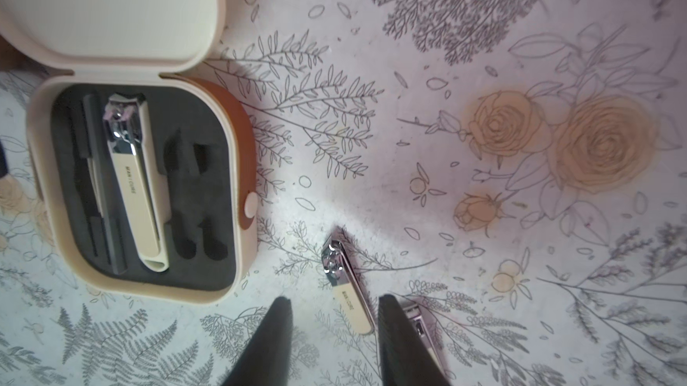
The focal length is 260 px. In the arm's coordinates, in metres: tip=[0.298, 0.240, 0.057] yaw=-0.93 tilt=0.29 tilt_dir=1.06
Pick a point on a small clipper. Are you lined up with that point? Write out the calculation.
Small clipper: at (346, 291)
Where the gripper would land: (343, 262)
Offset right in the image ≈ 0.002 m
Offset up in the image ≈ -0.016 m
Image right, in the arm's axes = (cos(yaw), sin(yaw)) = (cos(-0.93), sin(-0.93)) = (0.598, -0.802)
Image up, in the arm's axes = (-sin(yaw), cos(yaw)) = (0.802, 0.598)
Move = offset right * image right + offset up * image up = 0.002 * (0.598, -0.802) + (-0.016) * (0.802, 0.598) = (-0.012, -0.011) m
New position = tip + move = (0.298, 0.240) + (-0.012, -0.011) = (0.286, 0.229) m
Distance to move = sqrt((-0.012)^2 + (-0.011)^2) = 0.016 m
Lined up (within 0.02 m)? 0.016 < 0.02, so yes
